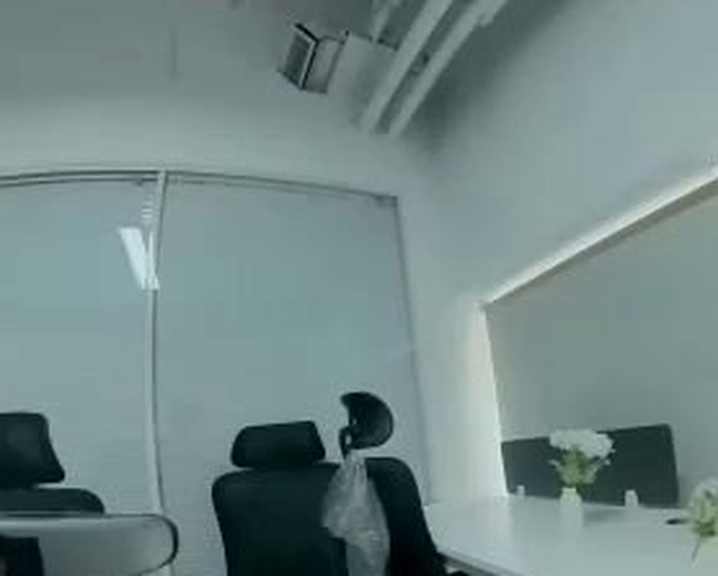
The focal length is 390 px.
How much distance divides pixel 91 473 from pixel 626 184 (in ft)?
6.929

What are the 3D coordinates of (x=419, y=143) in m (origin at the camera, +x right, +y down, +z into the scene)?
(0.343, -0.880, 2.407)

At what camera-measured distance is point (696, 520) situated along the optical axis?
539 mm

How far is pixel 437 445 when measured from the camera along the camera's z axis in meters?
1.664

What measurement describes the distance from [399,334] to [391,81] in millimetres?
1261

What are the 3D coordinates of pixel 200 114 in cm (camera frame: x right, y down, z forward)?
(-80.6, -90.3, 202.2)

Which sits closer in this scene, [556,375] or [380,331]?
[556,375]

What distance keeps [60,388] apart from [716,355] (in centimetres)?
224.2

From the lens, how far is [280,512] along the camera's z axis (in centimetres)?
119.8

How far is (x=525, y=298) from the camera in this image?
1.722 meters

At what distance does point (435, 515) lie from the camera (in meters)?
1.271

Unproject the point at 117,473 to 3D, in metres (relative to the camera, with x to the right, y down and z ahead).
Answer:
(-0.926, 0.619, 1.253)

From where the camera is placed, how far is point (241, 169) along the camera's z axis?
1924 mm

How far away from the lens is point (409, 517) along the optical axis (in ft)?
2.965

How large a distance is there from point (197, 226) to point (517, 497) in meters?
1.812

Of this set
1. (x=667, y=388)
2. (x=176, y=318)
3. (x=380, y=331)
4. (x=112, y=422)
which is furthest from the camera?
(x=380, y=331)

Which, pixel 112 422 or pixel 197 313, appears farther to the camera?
pixel 197 313

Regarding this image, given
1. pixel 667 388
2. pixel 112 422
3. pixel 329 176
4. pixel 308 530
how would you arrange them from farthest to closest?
pixel 329 176, pixel 112 422, pixel 308 530, pixel 667 388

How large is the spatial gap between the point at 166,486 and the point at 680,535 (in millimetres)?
1638

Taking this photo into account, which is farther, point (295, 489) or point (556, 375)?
point (556, 375)

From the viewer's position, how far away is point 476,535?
2.980 ft

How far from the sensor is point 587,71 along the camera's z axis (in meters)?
1.346

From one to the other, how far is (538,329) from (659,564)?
4.012 feet
